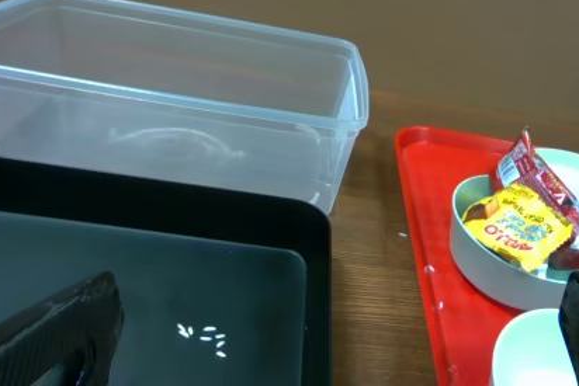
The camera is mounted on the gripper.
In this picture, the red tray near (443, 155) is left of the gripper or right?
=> right
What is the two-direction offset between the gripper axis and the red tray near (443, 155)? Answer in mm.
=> right 110 mm / down 176 mm
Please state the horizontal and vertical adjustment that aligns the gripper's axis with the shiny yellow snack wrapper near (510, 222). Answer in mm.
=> right 119 mm / down 129 mm
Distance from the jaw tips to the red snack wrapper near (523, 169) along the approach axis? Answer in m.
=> 0.25 m
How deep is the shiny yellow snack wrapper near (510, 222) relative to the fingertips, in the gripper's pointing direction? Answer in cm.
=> 20 cm
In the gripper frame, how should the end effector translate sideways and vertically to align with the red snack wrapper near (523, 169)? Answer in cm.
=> right 14 cm / down 11 cm
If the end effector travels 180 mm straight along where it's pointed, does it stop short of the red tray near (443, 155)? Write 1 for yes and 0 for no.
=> 1
